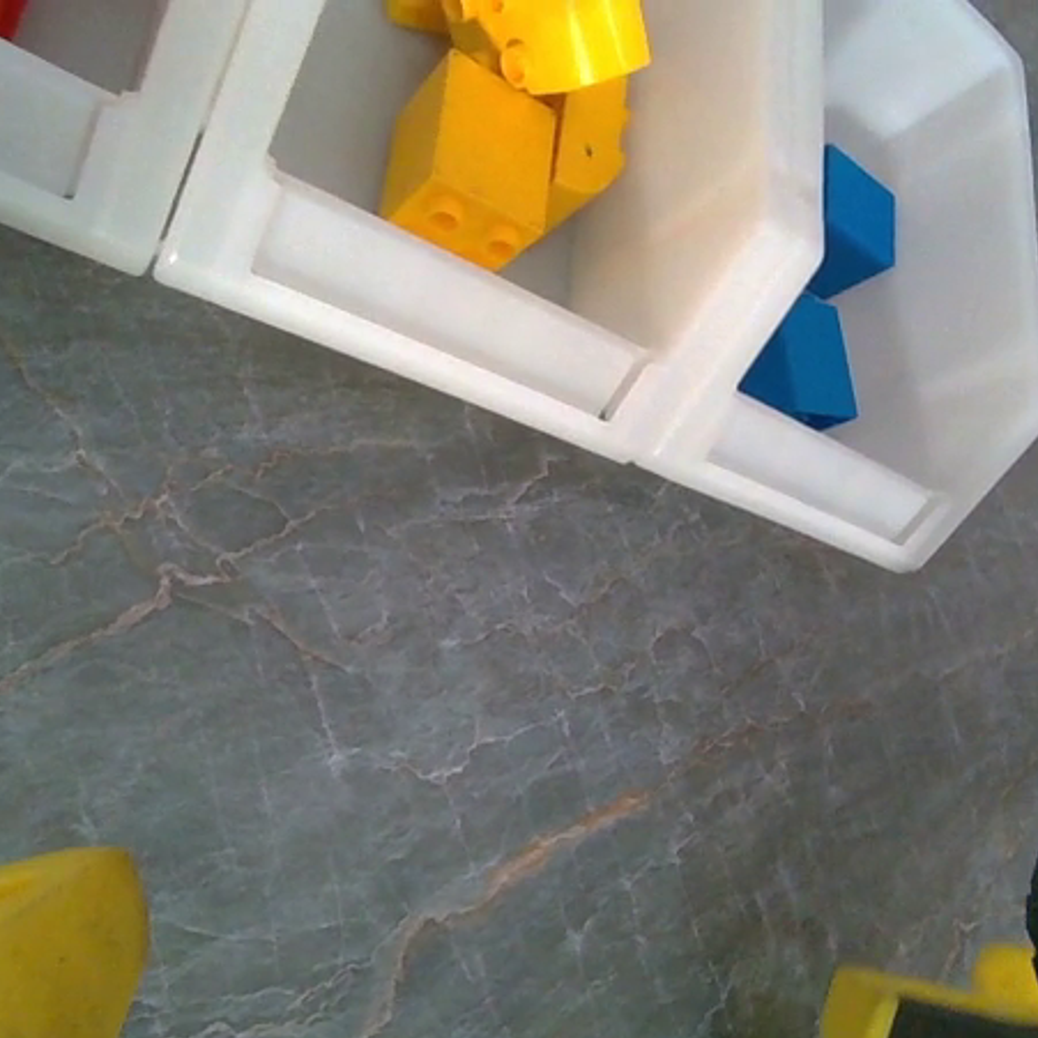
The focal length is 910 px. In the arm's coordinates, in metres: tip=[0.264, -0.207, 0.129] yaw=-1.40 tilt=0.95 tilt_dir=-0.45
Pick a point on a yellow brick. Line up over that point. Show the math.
Yellow brick: at (470, 162)
Going straight down, the gripper lands at: (222, 852)
Error right in the picture ≈ 0.032 m
Error up in the picture ≈ 0.156 m
Picture right, in the arm's axes = (cos(yaw), sin(yaw)) = (cos(-1.40), sin(-1.40)) = (0.170, -0.985)
Picture up, in the arm's axes = (-sin(yaw), cos(yaw)) = (0.985, 0.170)
Move = error right × picture right + error up × picture up = 0.032 × (0.170, -0.985) + 0.156 × (0.985, 0.170) = (0.159, -0.005) m
New position = tip + move = (0.264, -0.207) + (0.159, -0.005) = (0.423, -0.212) m
Length of the move = √(0.159² + (-0.005)²) = 0.159 m
Already lined up (within 0.02 m)? 0.159 ≥ 0.02, so no
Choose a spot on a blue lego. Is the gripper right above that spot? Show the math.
Blue lego: at (859, 201)
Going straight down, the gripper lands at: (222, 852)
Error right in the picture ≈ 0.185 m
Error up in the picture ≈ 0.211 m
Picture right, in the arm's axes = (cos(yaw), sin(yaw)) = (cos(-1.40), sin(-1.40)) = (0.170, -0.985)
Picture up, in the arm's axes = (-sin(yaw), cos(yaw)) = (0.985, 0.170)
Move = error right × picture right + error up × picture up = 0.185 × (0.170, -0.985) + 0.211 × (0.985, 0.170) = (0.239, -0.146) m
New position = tip + move = (0.264, -0.207) + (0.239, -0.146) = (0.503, -0.353) m
Length of the move = √(0.239² + (-0.146)²) = 0.280 m
Lined up (within 0.02 m)? 0.280 ≥ 0.02, so no
